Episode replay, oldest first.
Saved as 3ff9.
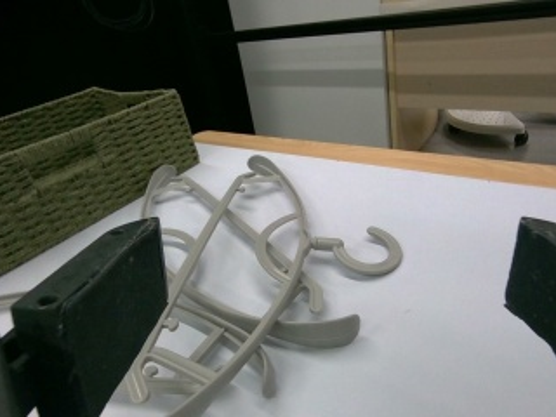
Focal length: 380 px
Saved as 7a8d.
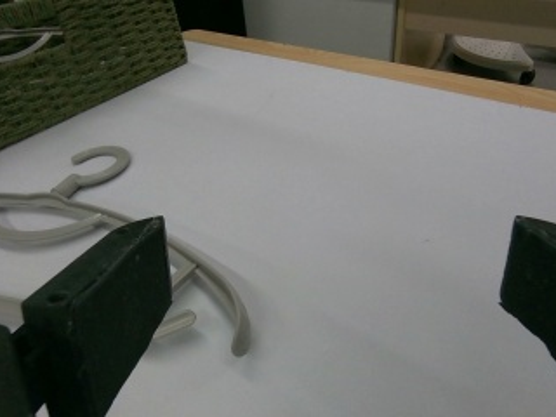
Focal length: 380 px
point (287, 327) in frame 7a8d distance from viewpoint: 0.218 meters
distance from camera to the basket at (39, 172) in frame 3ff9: 0.460 meters
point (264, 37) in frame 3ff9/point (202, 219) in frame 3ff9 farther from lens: point (264, 37) in frame 3ff9
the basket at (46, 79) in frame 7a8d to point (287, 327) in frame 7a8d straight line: 0.386 meters
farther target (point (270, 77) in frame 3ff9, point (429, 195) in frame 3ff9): point (270, 77) in frame 3ff9
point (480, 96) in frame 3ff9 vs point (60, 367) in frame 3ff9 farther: point (480, 96) in frame 3ff9
